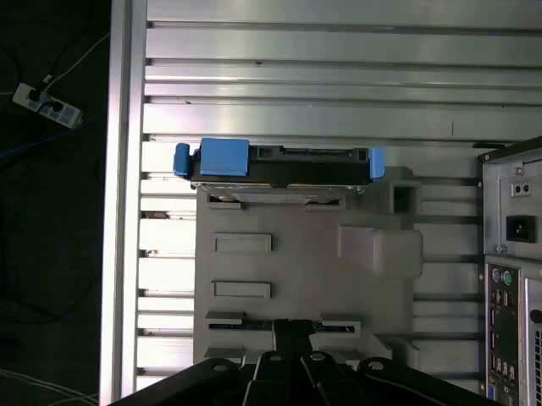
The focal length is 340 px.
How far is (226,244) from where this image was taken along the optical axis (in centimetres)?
32.6

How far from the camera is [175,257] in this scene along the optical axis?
344mm

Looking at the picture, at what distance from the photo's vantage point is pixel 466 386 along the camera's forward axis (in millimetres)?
335

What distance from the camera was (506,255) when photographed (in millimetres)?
317

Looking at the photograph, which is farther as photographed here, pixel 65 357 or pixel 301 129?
pixel 65 357

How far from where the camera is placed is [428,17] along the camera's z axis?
0.348 meters

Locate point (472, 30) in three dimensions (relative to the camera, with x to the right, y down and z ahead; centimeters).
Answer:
(21.5, -18.5, 35.0)

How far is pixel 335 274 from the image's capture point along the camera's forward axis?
333 mm

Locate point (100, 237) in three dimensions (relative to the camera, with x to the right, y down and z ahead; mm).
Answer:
(-592, 107, 1174)

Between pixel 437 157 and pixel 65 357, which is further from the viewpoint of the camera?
pixel 65 357

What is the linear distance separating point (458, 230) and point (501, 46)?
0.198m

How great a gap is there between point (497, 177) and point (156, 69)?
1.198ft

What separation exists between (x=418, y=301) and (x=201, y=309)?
21.9 cm

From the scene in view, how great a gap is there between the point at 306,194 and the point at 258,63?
7.26 inches

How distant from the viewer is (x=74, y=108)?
1.168 metres

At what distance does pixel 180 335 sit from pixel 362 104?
30.2cm

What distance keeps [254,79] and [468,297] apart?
0.315m

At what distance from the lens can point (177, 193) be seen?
34.5 cm

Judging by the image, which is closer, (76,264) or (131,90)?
(131,90)

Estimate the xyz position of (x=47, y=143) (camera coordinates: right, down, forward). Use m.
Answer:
(-0.781, -0.224, 1.175)

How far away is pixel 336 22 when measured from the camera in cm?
34.9
